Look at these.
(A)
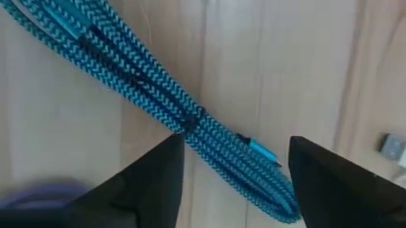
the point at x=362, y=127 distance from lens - 16 cm
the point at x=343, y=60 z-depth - 15 cm
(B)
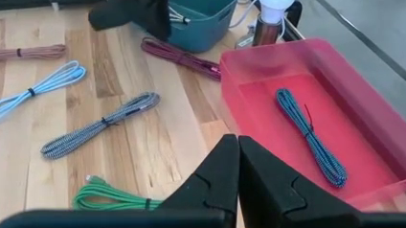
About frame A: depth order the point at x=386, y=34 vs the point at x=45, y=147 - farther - the point at x=386, y=34
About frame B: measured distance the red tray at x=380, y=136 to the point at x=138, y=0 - 37 cm
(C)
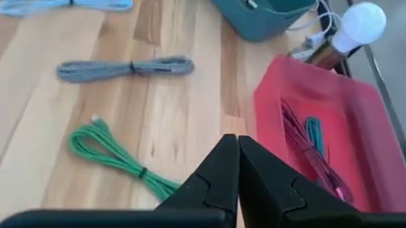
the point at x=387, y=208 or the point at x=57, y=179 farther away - the point at x=387, y=208
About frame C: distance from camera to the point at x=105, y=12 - 42 cm
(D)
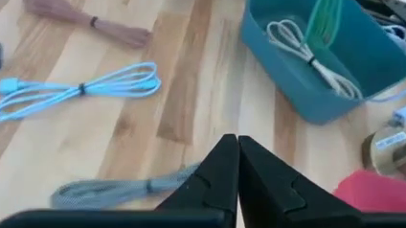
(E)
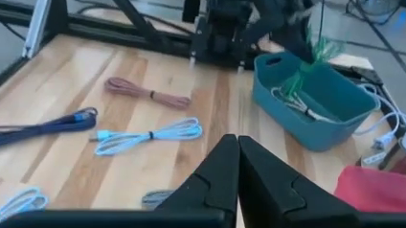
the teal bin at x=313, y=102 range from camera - 62 cm
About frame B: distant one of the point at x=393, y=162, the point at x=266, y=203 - the point at x=393, y=162
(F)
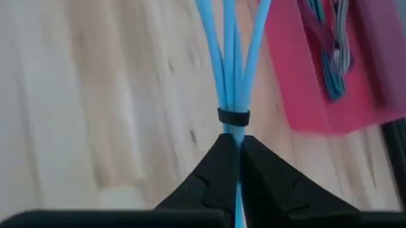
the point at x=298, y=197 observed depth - 6 cm
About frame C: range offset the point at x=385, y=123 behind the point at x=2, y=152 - 14 cm
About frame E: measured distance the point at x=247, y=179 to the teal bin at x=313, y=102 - 58 cm
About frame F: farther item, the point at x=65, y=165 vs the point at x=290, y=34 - the point at x=290, y=34
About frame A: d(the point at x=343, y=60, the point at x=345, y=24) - 2 cm
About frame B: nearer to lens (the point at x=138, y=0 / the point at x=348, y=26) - the point at x=138, y=0
